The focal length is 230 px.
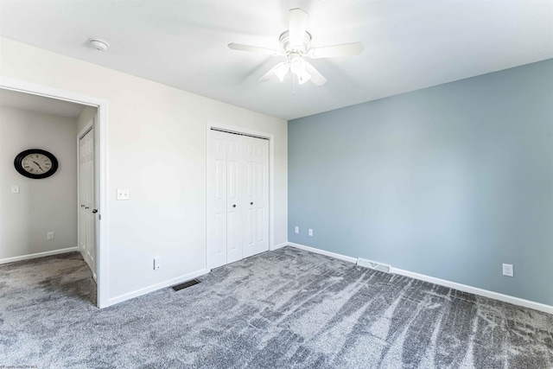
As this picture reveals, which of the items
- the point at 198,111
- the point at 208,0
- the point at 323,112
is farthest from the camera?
the point at 323,112

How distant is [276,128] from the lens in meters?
4.20

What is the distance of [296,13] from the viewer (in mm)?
1275

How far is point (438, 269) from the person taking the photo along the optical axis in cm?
280

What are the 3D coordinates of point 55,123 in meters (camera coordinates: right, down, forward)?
(-3.65, -1.01, 3.85)

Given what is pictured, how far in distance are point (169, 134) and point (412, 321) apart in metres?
3.16

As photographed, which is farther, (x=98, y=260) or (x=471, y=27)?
(x=98, y=260)

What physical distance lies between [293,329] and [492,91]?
10.2ft

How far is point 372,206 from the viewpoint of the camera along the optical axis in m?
3.35

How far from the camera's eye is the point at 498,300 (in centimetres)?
241

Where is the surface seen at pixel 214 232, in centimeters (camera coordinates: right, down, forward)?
(-88, 69, 332)

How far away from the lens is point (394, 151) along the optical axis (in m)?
3.14

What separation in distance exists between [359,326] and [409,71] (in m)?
2.51

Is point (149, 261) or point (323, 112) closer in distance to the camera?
point (149, 261)

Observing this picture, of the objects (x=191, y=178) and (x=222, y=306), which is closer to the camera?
(x=222, y=306)

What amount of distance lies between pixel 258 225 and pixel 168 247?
1545 mm

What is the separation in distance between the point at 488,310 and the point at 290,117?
3581mm

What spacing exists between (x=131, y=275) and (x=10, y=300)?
3.89 feet

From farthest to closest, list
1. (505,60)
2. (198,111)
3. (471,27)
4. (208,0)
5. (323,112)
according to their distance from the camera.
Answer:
(323,112)
(198,111)
(505,60)
(471,27)
(208,0)

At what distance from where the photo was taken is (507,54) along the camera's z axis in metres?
2.10

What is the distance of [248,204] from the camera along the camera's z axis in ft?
12.5

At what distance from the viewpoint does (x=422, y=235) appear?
292 centimetres

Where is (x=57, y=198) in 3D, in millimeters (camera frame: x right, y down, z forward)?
(-3652, 231, 3885)
